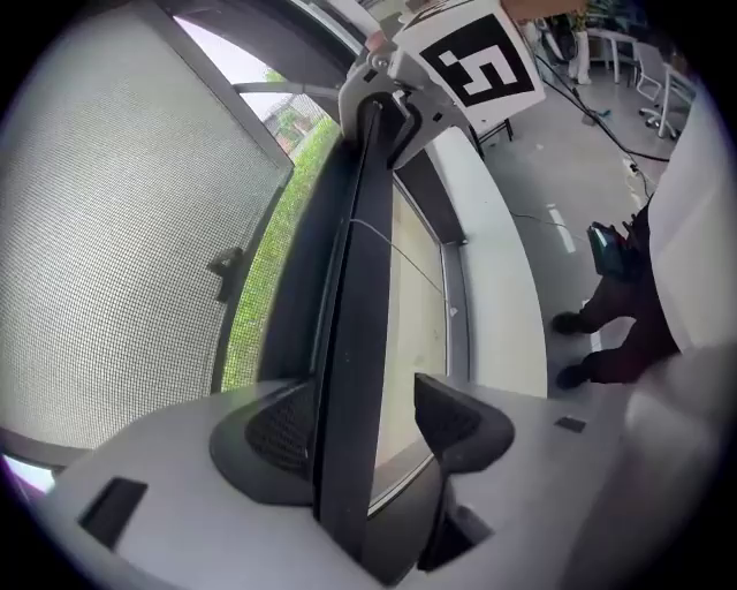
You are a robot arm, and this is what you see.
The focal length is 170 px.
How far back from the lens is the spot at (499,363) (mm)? About 540mm.
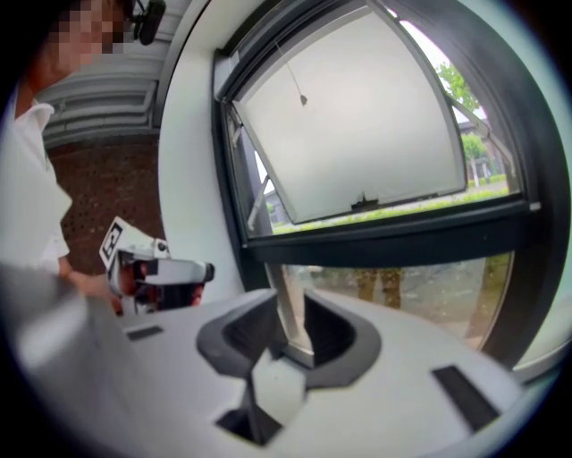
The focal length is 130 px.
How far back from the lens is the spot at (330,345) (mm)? About 67mm.
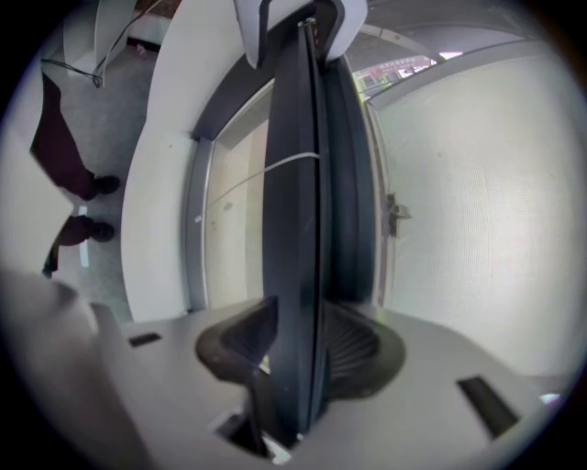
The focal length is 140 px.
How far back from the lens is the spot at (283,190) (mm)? About 134mm.
